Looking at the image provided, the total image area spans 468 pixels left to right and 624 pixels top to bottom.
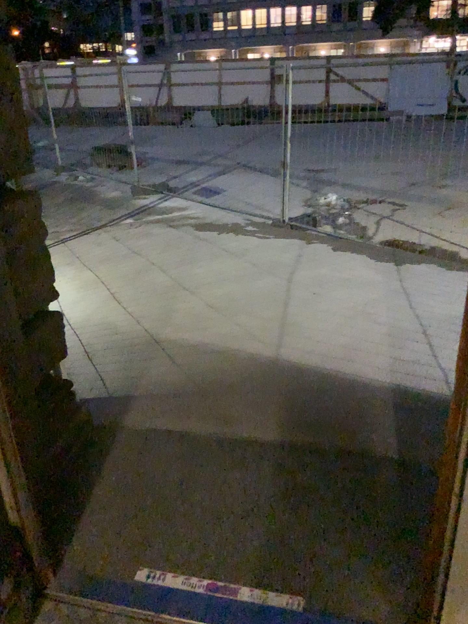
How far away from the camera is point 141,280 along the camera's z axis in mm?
4629

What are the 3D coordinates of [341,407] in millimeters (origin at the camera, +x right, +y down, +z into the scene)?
(532, 501, 2541)

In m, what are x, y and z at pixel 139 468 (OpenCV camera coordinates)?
(-0.39, 0.67, 2.14)

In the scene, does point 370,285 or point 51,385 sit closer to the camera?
point 51,385

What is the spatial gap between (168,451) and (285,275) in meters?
2.67

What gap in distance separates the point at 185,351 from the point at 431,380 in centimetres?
144

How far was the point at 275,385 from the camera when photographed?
2.77 metres

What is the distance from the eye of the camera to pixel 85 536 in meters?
1.80

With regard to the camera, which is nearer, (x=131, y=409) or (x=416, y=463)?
(x=416, y=463)

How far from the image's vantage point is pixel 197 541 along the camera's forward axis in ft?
5.80

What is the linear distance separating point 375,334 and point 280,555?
1.92m

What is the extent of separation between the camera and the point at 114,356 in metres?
3.19

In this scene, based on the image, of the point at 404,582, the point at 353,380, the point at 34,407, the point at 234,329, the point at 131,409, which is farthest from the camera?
the point at 234,329

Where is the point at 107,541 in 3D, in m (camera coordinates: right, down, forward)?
(-0.43, 0.81, 1.78)

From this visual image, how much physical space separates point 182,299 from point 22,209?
2303 mm

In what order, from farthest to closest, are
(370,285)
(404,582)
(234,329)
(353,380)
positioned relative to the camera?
(370,285) → (234,329) → (353,380) → (404,582)

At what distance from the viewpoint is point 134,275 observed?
187 inches

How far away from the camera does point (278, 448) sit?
224 cm

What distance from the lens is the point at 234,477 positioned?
207cm

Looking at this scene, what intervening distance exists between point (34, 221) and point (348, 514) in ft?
5.18

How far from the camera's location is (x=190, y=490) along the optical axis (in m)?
2.01

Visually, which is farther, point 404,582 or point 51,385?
point 51,385

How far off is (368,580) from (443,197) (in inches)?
158
